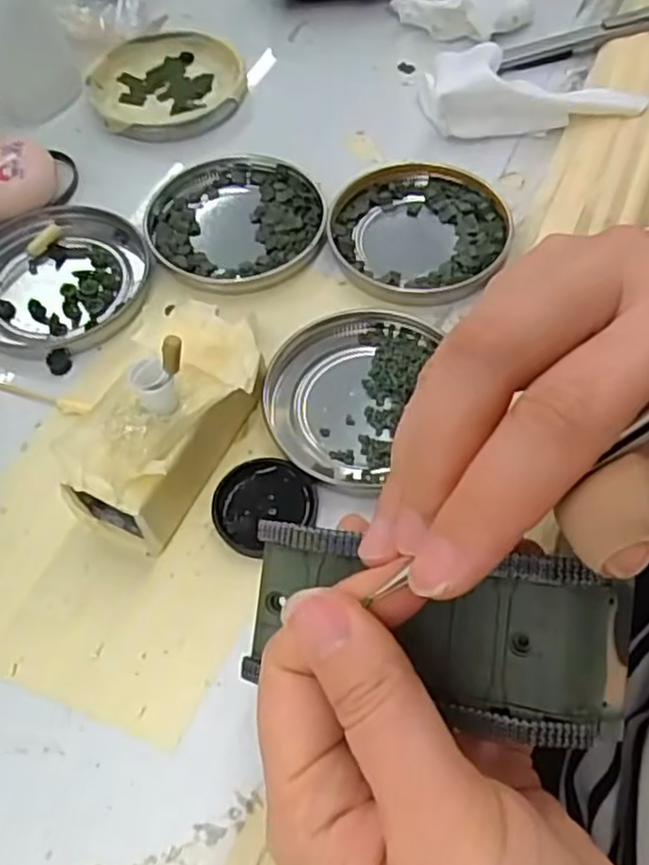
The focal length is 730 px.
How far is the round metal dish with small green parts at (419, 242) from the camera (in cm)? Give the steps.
Opposite edges: (326, 233), (512, 233)
Physical size ~ 8.2 cm
Size in pixels = 512 - 326 = 186 px
Distance from the camera = focal length * physical size / size in pixels = 730 * 8.2 / 186 = 32.2 cm
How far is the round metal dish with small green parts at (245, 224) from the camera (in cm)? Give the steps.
Opposite edges: (143, 224), (325, 224)
Physical size ~ 8.2 cm
Size in pixels = 325 - 143 = 182 px
Distance from the camera = focal length * physical size / size in pixels = 730 * 8.2 / 182 = 32.9 cm
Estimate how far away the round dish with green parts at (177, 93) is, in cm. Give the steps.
Opposite edges: (86, 86), (248, 86)
Physical size ~ 8.4 cm
Size in pixels = 248 - 86 = 162 px
Distance from the camera = focal length * physical size / size in pixels = 730 * 8.4 / 162 = 37.9 cm
